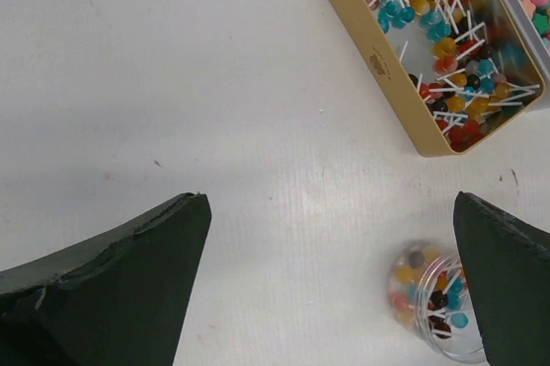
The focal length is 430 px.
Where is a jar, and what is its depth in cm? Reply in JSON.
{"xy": [421, 311], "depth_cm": 31.4}
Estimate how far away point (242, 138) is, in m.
0.34
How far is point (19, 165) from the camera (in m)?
0.29
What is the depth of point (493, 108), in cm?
39.7
